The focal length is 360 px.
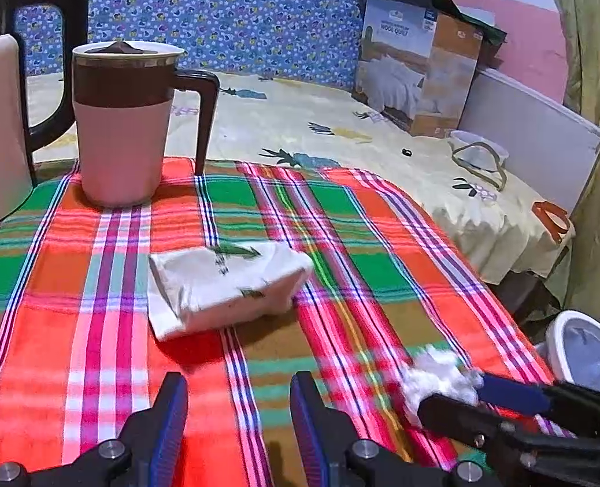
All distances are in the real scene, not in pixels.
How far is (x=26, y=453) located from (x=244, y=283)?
0.136 meters

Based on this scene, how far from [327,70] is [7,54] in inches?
55.20

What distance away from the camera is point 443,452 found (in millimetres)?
163

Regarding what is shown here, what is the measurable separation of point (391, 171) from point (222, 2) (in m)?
0.925

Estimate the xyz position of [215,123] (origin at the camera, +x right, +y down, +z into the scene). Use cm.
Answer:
(-18.1, -27.6, 76.5)

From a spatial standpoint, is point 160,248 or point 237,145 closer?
point 160,248

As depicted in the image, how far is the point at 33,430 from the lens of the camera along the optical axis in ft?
0.363

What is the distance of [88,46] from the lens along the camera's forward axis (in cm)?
21.4

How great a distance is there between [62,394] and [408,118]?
133.1 cm

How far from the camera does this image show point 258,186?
13.74 inches

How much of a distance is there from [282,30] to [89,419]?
1440 mm

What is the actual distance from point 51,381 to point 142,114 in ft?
0.642

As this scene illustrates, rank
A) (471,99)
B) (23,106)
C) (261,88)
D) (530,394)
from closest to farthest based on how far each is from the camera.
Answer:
(530,394), (23,106), (261,88), (471,99)

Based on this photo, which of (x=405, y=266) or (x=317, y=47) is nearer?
(x=405, y=266)

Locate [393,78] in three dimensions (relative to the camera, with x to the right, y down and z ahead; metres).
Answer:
(0.375, -0.635, 1.239)

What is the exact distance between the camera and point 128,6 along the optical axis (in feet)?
3.082

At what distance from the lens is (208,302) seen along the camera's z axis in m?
0.160

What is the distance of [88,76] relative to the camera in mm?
203

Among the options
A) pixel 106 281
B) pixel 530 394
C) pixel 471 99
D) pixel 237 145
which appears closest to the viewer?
pixel 530 394

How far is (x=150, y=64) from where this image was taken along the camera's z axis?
21.9 cm

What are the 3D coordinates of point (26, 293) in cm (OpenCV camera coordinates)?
(-16.7, 2.6, 17.1)

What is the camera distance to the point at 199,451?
13.3 centimetres

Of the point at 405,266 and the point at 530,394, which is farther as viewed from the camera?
the point at 405,266
